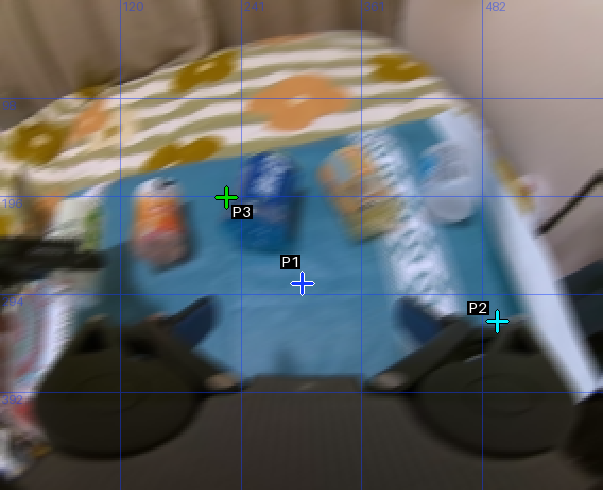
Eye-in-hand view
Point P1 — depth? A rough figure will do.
11 inches

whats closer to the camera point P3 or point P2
point P2

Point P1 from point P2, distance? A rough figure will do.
8 inches

